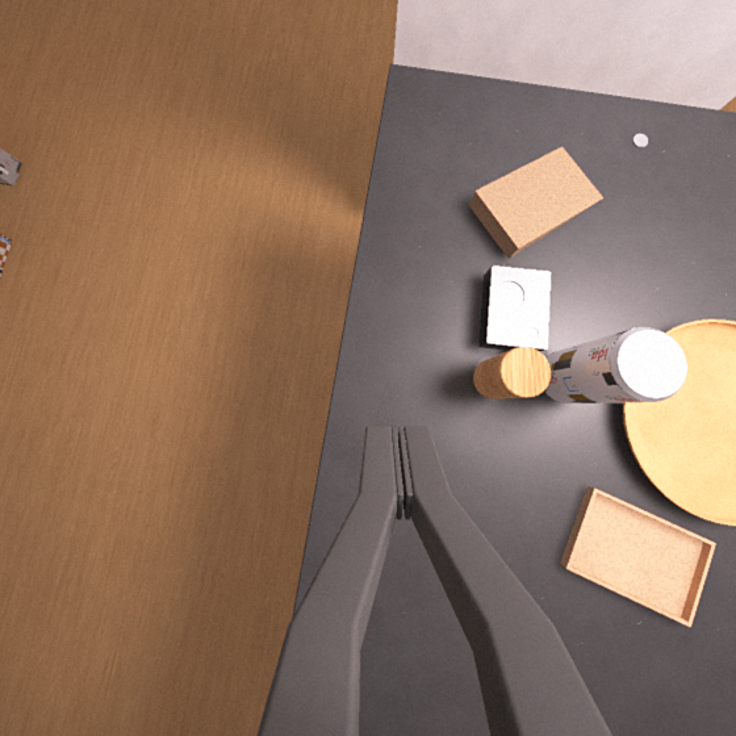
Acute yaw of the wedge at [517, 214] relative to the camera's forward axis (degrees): 57
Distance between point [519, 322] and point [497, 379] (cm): 9.5
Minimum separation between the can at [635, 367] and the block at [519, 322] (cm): 1.2
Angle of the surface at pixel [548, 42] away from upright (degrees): 0
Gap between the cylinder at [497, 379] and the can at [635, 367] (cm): 3.0
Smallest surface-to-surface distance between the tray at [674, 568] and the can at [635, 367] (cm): 9.9
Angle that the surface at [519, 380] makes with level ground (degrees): 0
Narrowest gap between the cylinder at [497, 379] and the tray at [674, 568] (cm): 14.1
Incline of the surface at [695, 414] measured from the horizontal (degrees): 0
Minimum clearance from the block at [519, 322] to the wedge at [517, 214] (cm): 2.5
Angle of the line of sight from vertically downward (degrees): 7
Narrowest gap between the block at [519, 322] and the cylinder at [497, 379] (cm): 1.3
